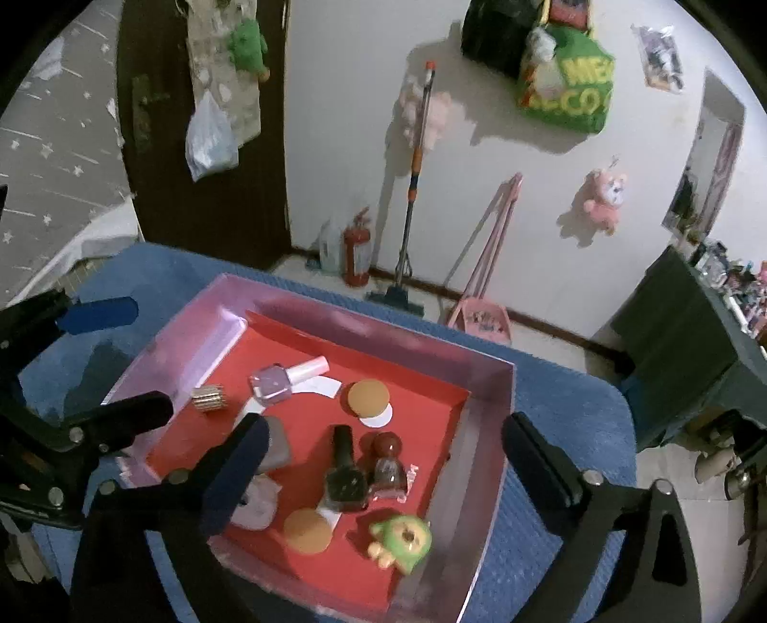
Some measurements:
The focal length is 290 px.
Sweeping your eyes across this photo in one direction, from which side, right or left, should you start so that the pink plush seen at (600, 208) is seen before the round tan soap-like puck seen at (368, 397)?
A) right
B) left
Answer:
A
Which way should the pink plush slide to get closer to the centre of the photo, right or left?
A) right
B) left
Answer:
B
The tray seen at (195, 349) sits toward which compass direction, west or east, if this photo was taken with the camera level and looking south?
A) west
B) east
Answer:
B
Moving your eyes downward from the top of the picture, which do you hit first: the pink plush or the round tan soap-like puck?
A) the pink plush
B) the round tan soap-like puck
Answer:
A
